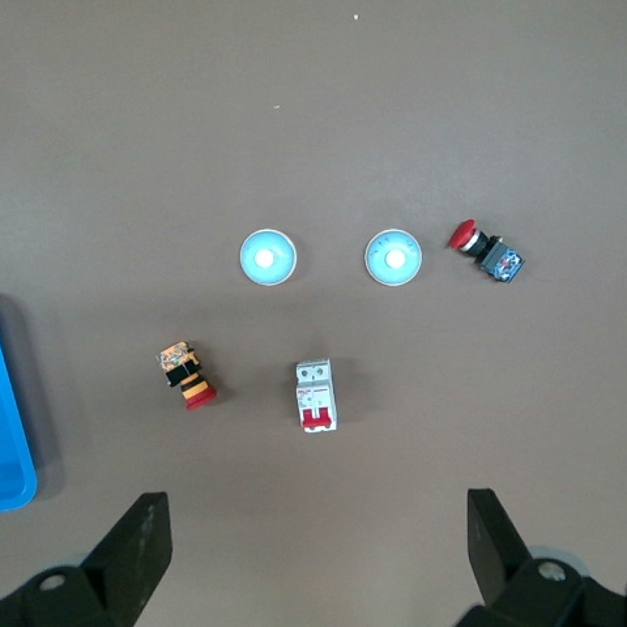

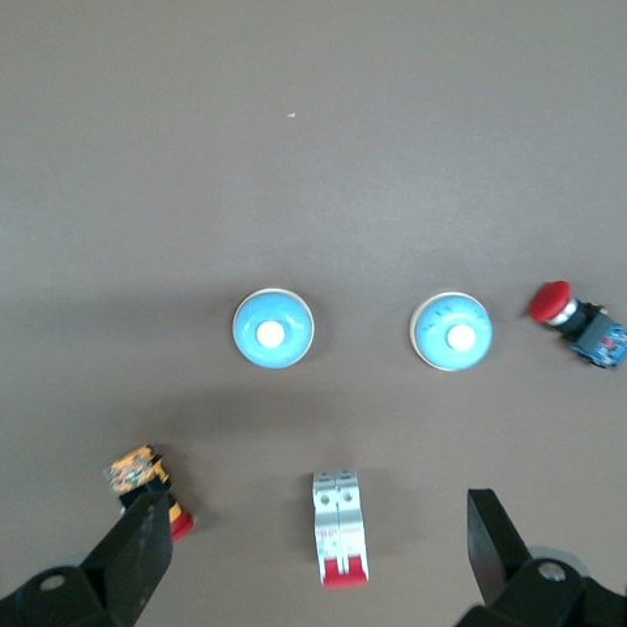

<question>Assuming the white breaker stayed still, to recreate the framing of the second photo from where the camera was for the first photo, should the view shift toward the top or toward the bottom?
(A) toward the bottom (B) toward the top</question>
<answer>B</answer>
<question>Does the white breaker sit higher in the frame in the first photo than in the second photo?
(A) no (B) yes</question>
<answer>B</answer>
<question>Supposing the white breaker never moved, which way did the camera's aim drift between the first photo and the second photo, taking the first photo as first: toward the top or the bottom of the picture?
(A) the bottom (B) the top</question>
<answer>B</answer>
